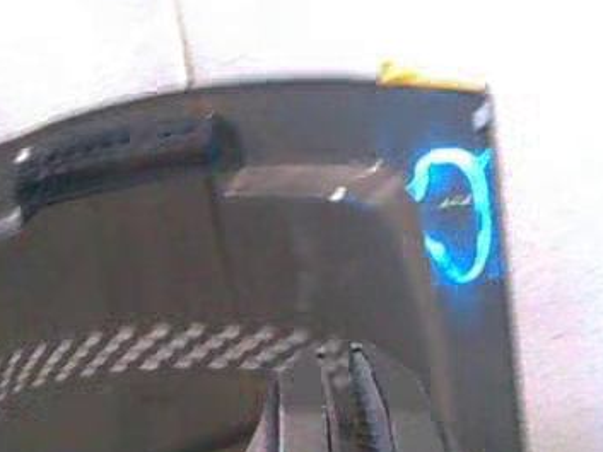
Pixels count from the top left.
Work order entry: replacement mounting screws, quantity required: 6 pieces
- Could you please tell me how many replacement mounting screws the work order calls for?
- The work order calls for 6 pieces.
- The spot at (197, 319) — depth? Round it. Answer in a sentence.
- The camera is separated from the spot at (197, 319) by 16in.
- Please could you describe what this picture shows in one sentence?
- A blurry close-up shows a dark grey-brown object with a row of slanted light marks, a glowing blue ring-shaped mark near its right edge and a bit of yellow at its top right corner, against a whitish background.
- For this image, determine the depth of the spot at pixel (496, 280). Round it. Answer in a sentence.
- The distance from the camera to the spot at pixel (496, 280) is 14in.
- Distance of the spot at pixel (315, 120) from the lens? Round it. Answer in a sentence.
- The spot at pixel (315, 120) sits 15in from the camera.
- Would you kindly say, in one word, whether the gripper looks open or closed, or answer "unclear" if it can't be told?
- Unclear
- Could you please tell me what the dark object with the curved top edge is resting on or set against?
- The dark object is against a pale, whitish surface.
